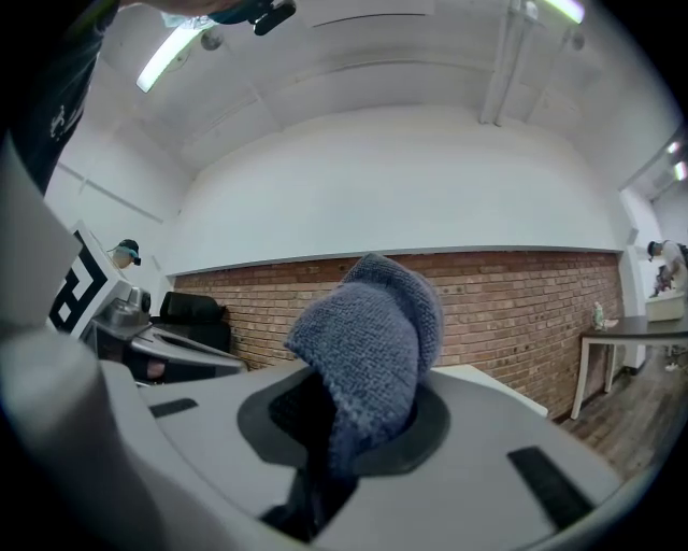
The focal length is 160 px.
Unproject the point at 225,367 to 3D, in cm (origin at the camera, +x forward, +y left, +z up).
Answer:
(10.4, 10.0, -7.6)

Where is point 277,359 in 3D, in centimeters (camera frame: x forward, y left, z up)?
(101.6, 48.7, -59.5)

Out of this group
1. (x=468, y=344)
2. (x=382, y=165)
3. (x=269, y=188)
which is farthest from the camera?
(x=269, y=188)

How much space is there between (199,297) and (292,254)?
673 millimetres

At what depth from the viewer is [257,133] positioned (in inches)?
59.08

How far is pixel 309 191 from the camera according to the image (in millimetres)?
1115

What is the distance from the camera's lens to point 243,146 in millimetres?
1617

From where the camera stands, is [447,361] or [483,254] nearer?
[447,361]

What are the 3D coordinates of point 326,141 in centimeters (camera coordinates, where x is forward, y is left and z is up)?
(123.3, 19.2, 122.0)

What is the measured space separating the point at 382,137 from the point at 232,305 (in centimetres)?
191.1

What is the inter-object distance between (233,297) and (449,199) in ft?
5.883

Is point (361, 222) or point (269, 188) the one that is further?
point (269, 188)

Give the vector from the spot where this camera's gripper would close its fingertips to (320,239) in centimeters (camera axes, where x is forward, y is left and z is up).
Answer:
(88.5, 15.8, 27.6)

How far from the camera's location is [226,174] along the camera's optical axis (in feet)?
4.994

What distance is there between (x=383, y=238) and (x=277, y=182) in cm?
104.1

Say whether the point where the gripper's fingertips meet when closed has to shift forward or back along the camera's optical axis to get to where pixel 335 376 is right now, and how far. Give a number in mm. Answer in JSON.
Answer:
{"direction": "back", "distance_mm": 50}

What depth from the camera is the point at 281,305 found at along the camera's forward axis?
3.632ft

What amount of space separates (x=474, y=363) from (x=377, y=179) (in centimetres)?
132.5

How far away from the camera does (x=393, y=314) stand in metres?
0.067

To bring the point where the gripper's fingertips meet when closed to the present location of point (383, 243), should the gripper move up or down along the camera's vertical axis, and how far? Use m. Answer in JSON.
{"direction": "up", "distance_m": 0.231}

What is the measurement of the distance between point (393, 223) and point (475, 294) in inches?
26.13

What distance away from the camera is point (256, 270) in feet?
4.041

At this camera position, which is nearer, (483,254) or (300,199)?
(483,254)

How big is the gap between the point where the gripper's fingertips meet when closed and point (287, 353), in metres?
1.100

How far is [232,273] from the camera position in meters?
1.293

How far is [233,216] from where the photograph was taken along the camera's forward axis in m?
1.262

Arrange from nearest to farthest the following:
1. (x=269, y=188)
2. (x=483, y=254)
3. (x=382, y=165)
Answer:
(x=483, y=254) < (x=382, y=165) < (x=269, y=188)
